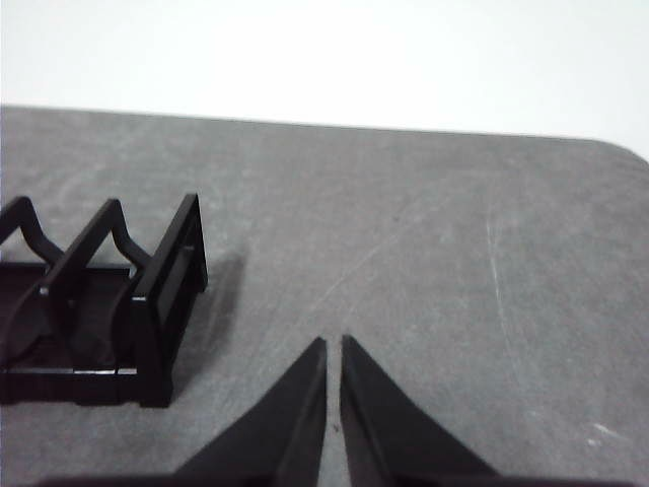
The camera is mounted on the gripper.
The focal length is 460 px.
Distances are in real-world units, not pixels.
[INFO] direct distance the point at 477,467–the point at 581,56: 733 millimetres
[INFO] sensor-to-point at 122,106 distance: 692 millimetres
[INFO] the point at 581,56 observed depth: 650 millimetres
